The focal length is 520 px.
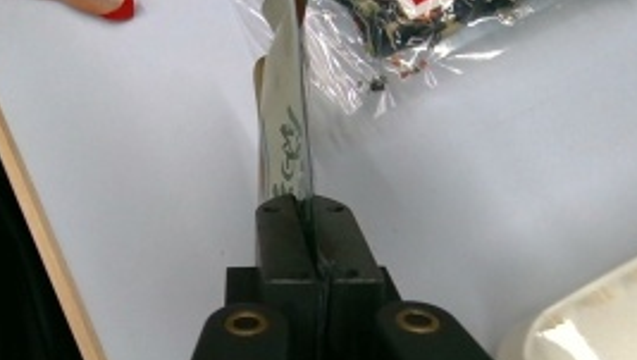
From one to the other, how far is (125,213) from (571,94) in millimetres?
241

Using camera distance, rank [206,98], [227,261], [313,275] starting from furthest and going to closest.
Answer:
[206,98] → [227,261] → [313,275]

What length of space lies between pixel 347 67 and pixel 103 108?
0.136 metres

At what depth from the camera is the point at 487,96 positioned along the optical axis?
0.288 meters

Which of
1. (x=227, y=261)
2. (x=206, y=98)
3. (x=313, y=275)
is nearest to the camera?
(x=313, y=275)

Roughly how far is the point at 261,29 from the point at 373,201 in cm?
11.6

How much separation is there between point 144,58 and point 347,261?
0.244 m

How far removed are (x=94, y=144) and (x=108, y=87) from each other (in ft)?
0.115

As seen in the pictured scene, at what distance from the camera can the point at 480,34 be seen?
11.14 inches

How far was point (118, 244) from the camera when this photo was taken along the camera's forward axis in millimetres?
256

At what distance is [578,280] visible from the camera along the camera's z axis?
0.851 ft

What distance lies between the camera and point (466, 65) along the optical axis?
0.961 feet

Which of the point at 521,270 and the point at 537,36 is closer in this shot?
the point at 521,270

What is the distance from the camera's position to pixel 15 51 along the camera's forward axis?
28.9 cm

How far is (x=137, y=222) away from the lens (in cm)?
26.0

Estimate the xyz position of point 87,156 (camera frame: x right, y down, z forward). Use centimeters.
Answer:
(-12.7, -1.3, 27.1)

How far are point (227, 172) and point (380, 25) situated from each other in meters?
0.113

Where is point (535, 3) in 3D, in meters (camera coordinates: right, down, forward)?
(0.111, -0.092, 0.289)

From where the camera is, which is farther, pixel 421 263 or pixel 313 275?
pixel 421 263

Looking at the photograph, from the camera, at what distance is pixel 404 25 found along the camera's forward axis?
0.936ft

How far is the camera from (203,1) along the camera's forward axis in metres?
0.302

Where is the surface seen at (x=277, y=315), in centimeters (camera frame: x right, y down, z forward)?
(-0.6, 1.9, 7.2)

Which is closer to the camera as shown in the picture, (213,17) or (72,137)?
(72,137)
